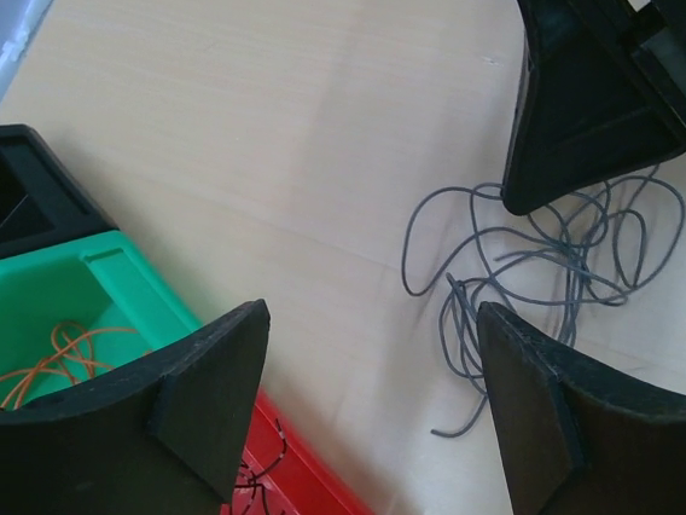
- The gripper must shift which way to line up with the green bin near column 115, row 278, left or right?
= left
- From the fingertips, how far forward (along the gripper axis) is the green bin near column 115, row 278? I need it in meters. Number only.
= 0.08
